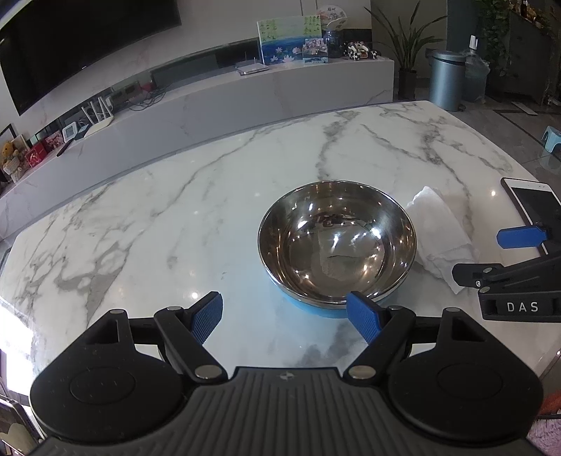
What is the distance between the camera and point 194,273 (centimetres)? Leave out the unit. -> 28.8
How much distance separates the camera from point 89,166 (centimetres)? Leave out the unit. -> 121.9
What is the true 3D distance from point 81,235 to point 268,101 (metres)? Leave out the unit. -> 1.258
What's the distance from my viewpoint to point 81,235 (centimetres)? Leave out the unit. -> 36.7
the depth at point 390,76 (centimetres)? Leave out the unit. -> 137.7
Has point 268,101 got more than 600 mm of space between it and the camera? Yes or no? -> Yes
